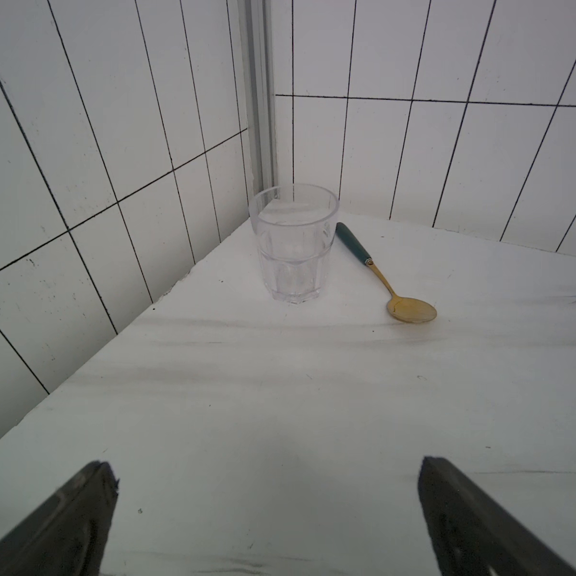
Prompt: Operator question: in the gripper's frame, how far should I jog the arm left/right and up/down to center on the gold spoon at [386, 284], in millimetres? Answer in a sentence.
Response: The sideways and vertical offset from the gripper's axis to the gold spoon at [386, 284] is 134 millimeters right and 57 millimeters down.

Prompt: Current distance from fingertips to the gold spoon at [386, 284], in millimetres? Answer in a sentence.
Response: Measured at the fingertips, my distance to the gold spoon at [386, 284] is 274 millimeters.

